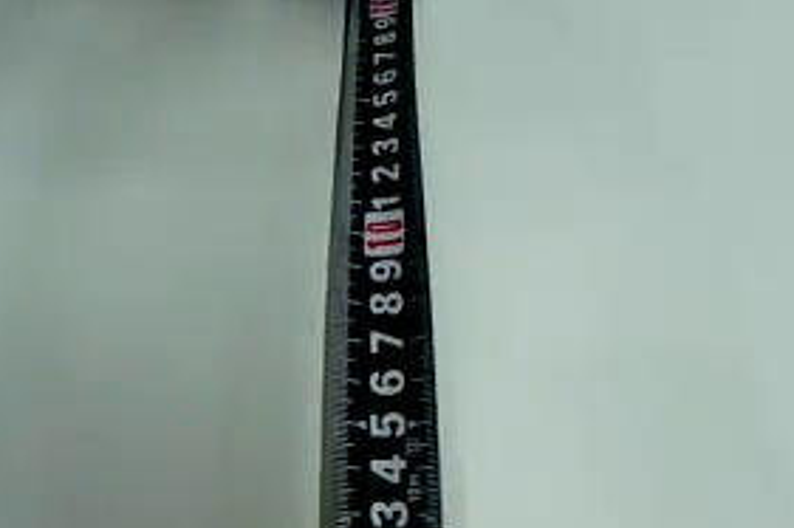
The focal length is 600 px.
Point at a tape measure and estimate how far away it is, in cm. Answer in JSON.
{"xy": [382, 464], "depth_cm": 12.3}
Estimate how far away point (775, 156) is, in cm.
19.4
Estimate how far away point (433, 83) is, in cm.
18.5
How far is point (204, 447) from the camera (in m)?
0.14
